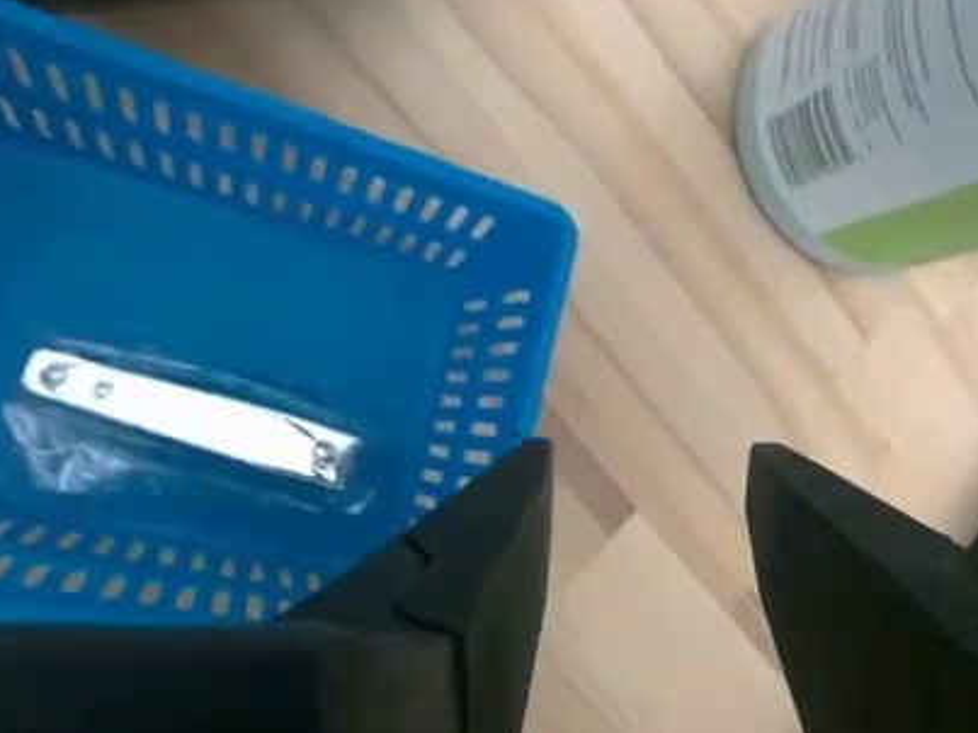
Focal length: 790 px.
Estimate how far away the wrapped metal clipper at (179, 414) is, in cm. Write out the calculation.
Real size ~ 7.7 cm
Endpoints: (24, 371), (342, 460)
Size in pixels = sqrt((342 - 24)**2 + (460 - 371)**2) = 330 px
Distance from the camera = focal length * real size / size in pixels = 790 * 7.7 / 330 = 18.4 cm
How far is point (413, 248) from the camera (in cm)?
22.0
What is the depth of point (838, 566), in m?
0.076
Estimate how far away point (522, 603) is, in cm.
8.1
